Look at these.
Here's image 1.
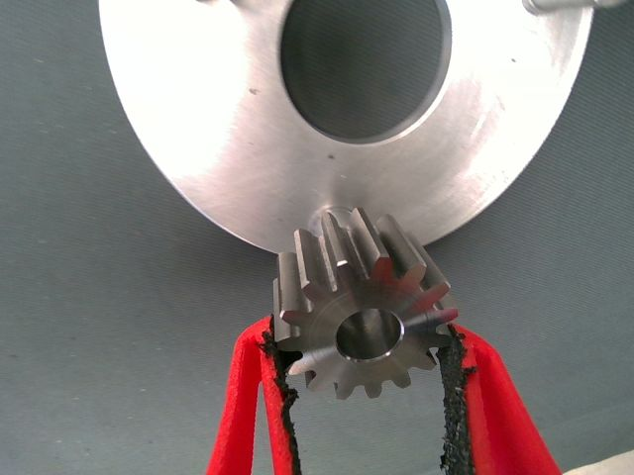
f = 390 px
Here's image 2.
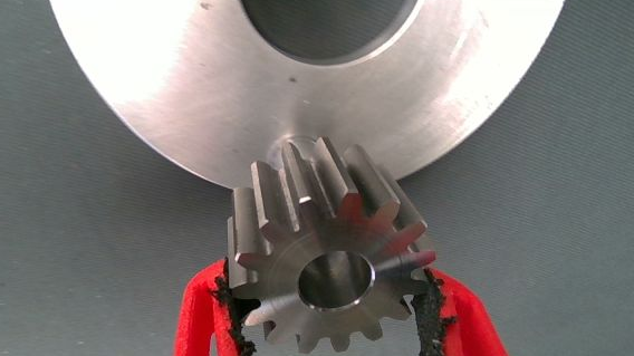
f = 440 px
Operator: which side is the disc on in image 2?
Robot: Left.
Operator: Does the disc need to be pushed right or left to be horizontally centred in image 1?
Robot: Right.
